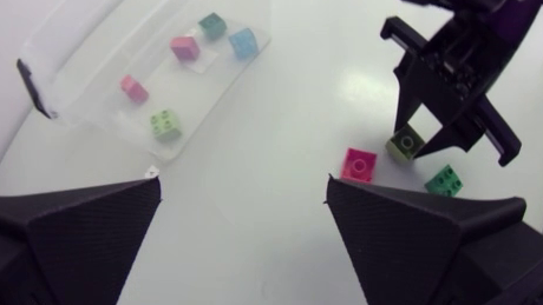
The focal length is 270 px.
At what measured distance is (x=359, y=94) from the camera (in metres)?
0.31

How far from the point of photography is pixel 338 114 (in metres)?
0.30

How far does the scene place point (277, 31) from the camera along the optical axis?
1.178ft

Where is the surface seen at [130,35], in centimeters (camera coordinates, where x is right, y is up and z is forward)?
(-9.4, 7.7, 14.9)

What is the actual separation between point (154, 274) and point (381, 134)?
0.993 feet

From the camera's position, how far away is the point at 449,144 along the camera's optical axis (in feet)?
0.63

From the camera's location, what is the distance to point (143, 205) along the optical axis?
8.9 centimetres

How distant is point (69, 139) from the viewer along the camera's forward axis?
34.8 centimetres

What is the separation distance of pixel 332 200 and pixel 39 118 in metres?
0.56

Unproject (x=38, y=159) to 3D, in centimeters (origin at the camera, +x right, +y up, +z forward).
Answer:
(-41.2, -3.0, 34.6)

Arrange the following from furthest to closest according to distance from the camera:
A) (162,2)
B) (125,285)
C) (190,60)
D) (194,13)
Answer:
1. (125,285)
2. (190,60)
3. (194,13)
4. (162,2)

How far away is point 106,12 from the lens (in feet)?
0.83

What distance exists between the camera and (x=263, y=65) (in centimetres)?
34.1

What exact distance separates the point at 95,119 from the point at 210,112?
16.9 cm

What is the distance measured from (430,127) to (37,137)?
63.7 cm

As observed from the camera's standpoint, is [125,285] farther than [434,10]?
No

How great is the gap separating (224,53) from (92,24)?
0.18 meters

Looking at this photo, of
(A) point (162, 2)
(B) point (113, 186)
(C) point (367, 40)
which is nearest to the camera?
(B) point (113, 186)

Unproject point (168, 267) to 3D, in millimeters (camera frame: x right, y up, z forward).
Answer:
(-111, -134, 265)

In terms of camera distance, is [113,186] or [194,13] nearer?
[113,186]

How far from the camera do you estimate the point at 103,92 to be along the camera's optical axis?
15.0cm

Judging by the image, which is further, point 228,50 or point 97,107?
point 228,50

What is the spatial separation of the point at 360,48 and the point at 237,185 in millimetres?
239
